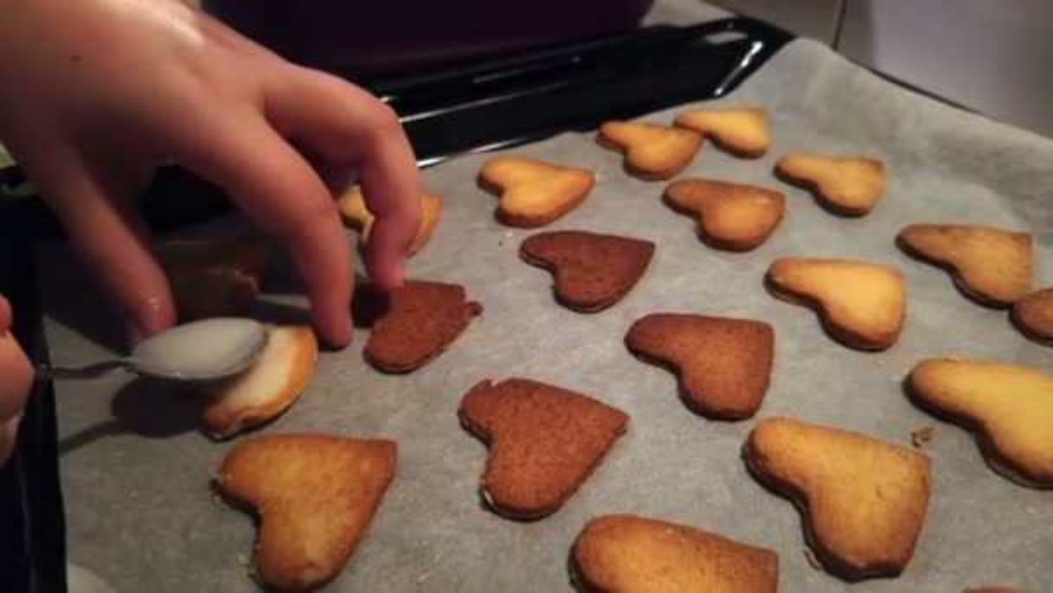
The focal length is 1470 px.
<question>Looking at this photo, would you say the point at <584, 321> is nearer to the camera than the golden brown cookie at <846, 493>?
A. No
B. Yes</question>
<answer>A. No</answer>
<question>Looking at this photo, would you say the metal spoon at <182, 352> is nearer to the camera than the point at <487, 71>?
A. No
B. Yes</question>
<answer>B. Yes</answer>
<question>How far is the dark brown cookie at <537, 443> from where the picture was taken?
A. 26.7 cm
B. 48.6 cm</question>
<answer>B. 48.6 cm</answer>
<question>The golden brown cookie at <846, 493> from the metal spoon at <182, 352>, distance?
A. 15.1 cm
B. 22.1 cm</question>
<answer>B. 22.1 cm</answer>
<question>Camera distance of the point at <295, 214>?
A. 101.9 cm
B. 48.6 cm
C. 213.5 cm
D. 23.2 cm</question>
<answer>B. 48.6 cm</answer>
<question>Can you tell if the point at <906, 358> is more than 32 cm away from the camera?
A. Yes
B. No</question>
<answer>A. Yes</answer>
